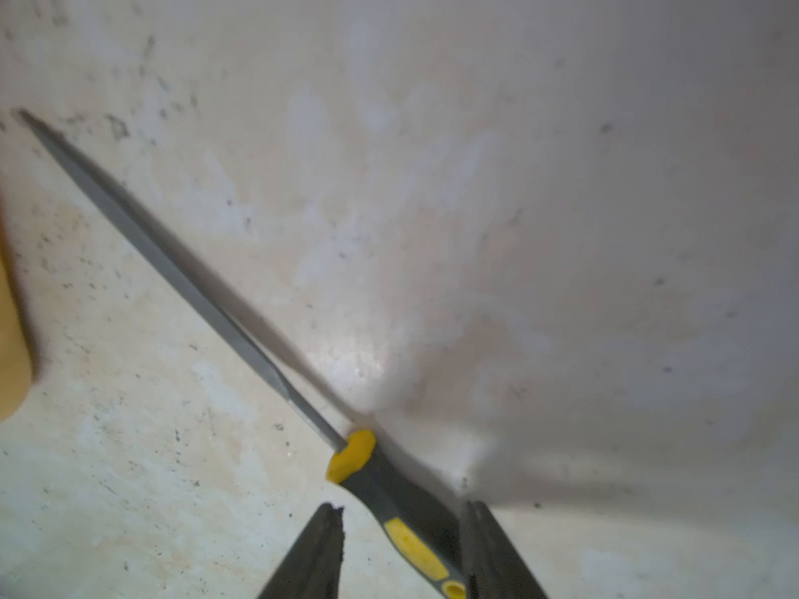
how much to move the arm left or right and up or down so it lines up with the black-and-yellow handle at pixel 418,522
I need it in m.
right by 0.004, down by 0.007
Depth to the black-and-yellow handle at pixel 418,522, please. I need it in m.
0.098
